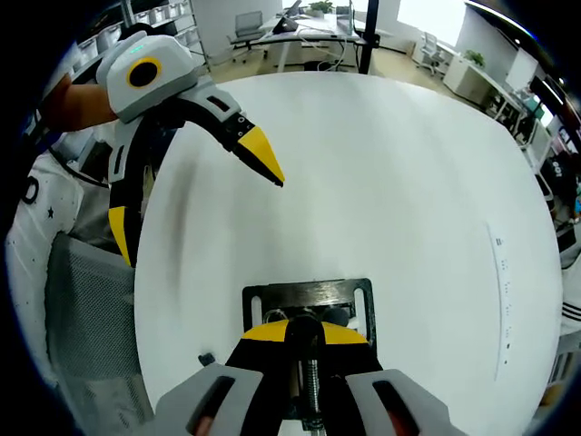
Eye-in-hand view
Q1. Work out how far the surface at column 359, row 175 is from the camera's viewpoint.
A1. 24.7 centimeters.

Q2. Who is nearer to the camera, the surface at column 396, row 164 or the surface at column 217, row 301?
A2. The surface at column 217, row 301.

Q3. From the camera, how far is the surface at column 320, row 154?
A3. 26.2 centimeters.

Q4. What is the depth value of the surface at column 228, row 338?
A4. 17.8 centimeters.

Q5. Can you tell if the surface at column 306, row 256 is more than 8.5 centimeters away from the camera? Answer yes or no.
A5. Yes.

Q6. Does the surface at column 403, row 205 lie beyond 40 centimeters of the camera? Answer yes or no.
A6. No.

